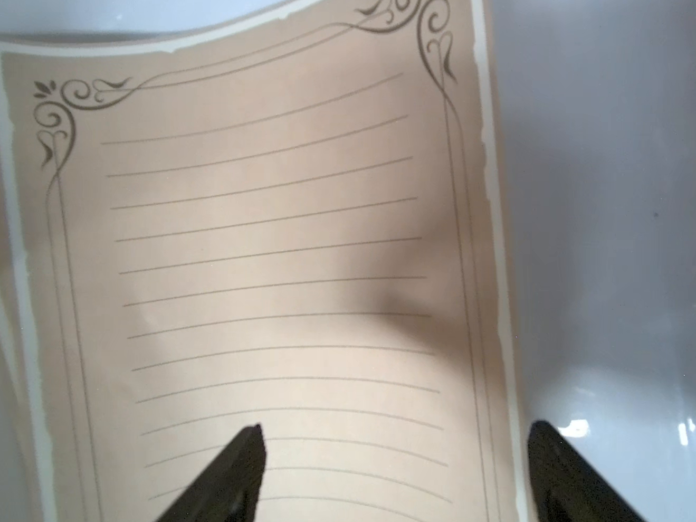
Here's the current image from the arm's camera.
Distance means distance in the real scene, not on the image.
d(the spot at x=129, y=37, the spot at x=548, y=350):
7.5 inches
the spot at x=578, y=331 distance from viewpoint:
4.1 inches
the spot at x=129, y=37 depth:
5.7 inches
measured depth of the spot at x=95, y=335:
6.4 inches
